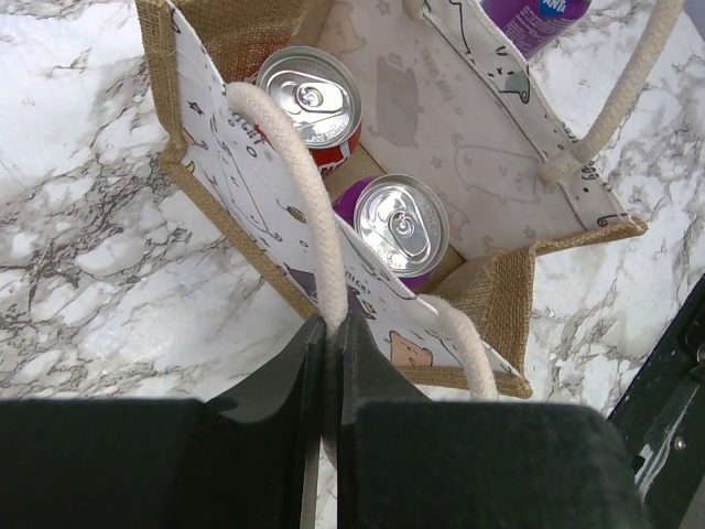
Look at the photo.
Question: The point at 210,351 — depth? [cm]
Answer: 28.4 centimeters.

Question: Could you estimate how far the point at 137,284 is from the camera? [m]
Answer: 0.274 meters.

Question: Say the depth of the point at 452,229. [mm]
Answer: 339 millimeters.

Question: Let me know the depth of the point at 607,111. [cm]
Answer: 19.9 centimeters.

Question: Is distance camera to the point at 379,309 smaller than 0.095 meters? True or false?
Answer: False.

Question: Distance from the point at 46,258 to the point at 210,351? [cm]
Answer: 11.3 centimeters.

